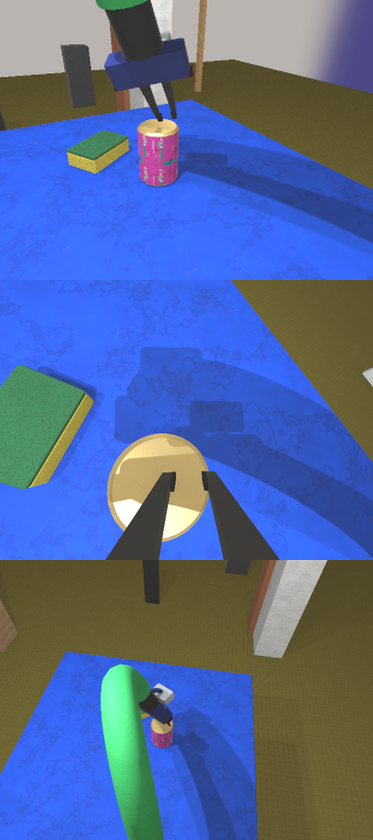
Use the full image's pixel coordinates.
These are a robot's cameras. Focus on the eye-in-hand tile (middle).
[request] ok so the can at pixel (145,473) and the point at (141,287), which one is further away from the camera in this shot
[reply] point at (141,287)
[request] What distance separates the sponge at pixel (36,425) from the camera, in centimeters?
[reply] 16.3
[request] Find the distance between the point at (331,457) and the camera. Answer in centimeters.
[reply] 29.2
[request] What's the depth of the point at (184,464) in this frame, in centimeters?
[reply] 11.8
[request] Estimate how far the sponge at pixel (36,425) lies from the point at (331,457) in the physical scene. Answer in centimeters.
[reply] 44.4
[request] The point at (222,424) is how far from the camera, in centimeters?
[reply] 25.4
